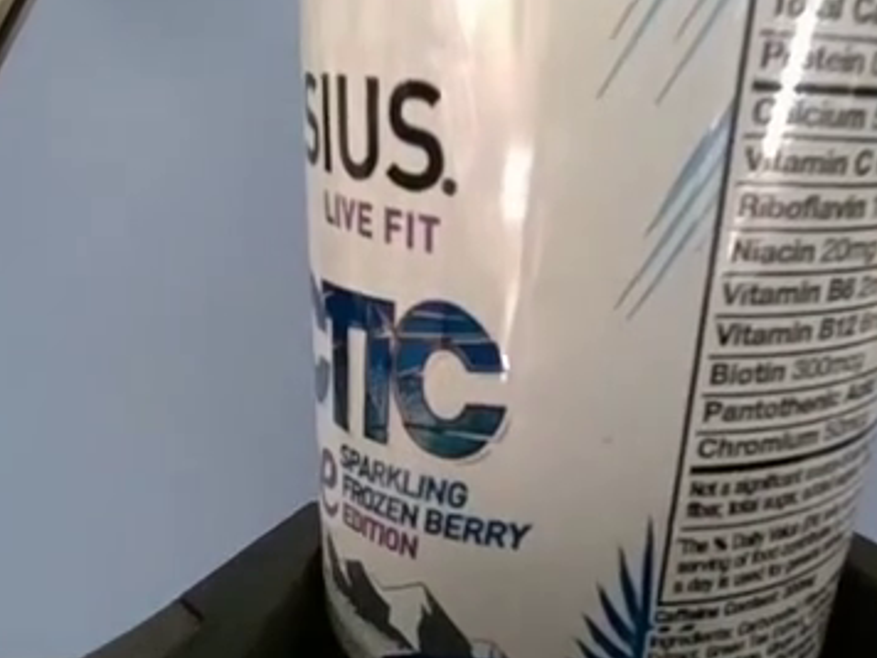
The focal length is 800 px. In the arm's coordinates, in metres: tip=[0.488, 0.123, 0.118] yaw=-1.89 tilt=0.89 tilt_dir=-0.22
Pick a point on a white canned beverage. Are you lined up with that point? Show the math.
White canned beverage: pixel (631, 141)
Spot straight below the gripper: (571, 544)
Error right in the picture ≈ 0.008 m
Error up in the picture ≈ 0.006 m
Picture right, in the arm's axes = (cos(yaw), sin(yaw)) = (cos(-1.89), sin(-1.89)) = (-0.314, -0.949)
Picture up, in the arm's axes = (-sin(yaw), cos(yaw)) = (0.949, -0.314)
Move = error right × picture right + error up × picture up = 0.008 × (-0.314, -0.949) + 0.006 × (0.949, -0.314) = (0.003, -0.009) m
Goal = tip + move = (0.488, 0.123) + (0.003, -0.009) = (0.491, 0.114) m
Length of the move = √(0.003² + (-0.009)²) = 0.009 m
Lined up (within 0.02 m)? 0.009 < 0.02, so yes
